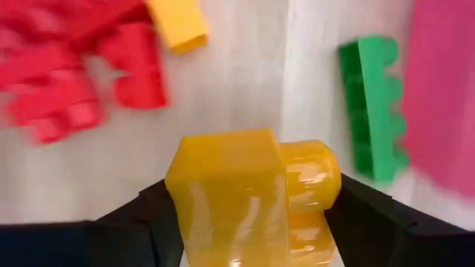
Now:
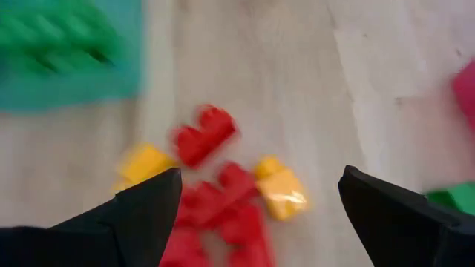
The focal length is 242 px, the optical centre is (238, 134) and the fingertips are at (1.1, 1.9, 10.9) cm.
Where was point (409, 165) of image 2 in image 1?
[334, 13]
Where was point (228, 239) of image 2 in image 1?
[107, 61]
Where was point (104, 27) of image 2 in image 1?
out of view
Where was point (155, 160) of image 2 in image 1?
out of view
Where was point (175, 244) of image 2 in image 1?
[38, 57]
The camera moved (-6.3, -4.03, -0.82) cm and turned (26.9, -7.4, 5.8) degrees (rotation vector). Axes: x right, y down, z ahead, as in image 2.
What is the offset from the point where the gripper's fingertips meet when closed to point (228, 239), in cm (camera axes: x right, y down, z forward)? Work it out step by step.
Match in image 1: (107, 61)
Lens distortion: small
With the camera's turn undone = (107, 61) rotated by (-26.9, 7.4, -5.8) degrees = (146, 189)
Disparity in x = 146 - 228 = -82 px
Pixels from centre = 146 - 238 = -92 px
Depth = (focal length * move right - pixels from centre * move ahead) / disparity = (242 * (-6.3) - (-92) * (-0.82)) / (-82) = (-1524.6 - 75.44) / (-82) = -1600.04 / (-82) = 19.5 cm
Right of the camera = (x - centre x) * depth / focal length = (228 - 238) * 19.5 / 242 = -0.8 cm
Down from the camera = (y - centre y) * depth / focal length = (239 - 134) * 19.5 / 242 = 8.5 cm
From the fingertips = (right, down, depth) - fingertips = (-0.8, 8.5, 19.5) - (1.1, 1.9, 10.9) = (-1.9, 6.6, 8.6) cm
Between the fingers? no
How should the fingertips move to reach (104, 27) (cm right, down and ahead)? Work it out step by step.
Match in image 1: out of view, so can't triangulate
Depth ~ 25.2 cm
Right of the camera ~ -14.1 cm
Down from the camera ~ -11.3 cm
From the fingertips = (right, down, depth) - fingertips = (-14.1, -11.3, 25.2) - (1.1, 1.9, 10.9) = (-15.2, -13.2, 14.3) cm
Between the fingers? no
